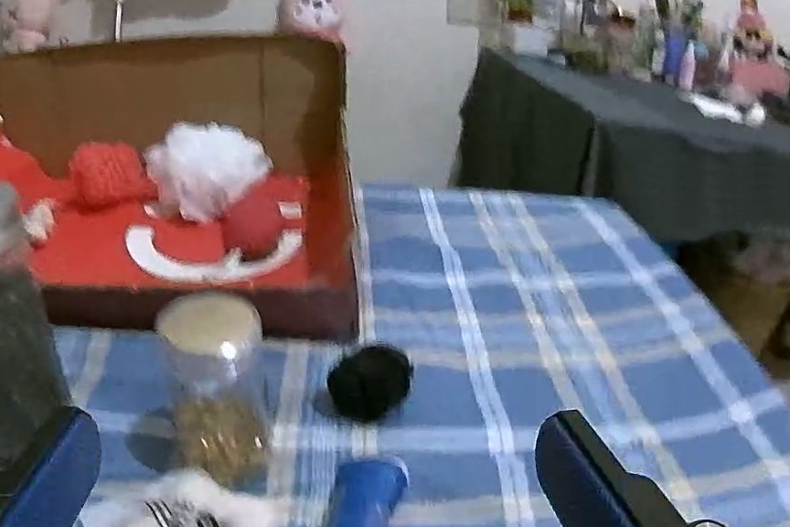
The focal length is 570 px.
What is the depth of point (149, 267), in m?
0.389
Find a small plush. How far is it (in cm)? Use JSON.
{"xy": [311, 9], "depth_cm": 121.9}
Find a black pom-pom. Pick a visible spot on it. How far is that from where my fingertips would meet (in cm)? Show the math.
Where the fingertips would meet: pixel (319, 413), depth ~ 12.9 cm
Black pom-pom: pixel (367, 381), depth ~ 26.0 cm
Forward = object depth - fingertip depth = 26.0 - 12.9 = 13.1 cm
Right of the fingertips ~ 2.4 cm
Down from the fingertips ~ 2.2 cm
Distance = sqrt(forward**2 + right**2 + down**2) = sqrt(13.1**2 + 2.4**2 + 2.2**2) = 13.5 cm
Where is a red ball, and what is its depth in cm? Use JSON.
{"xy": [250, 224], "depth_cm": 39.9}
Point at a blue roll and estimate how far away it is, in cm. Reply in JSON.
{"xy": [367, 493], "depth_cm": 21.0}
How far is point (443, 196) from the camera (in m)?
0.524
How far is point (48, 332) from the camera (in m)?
0.225
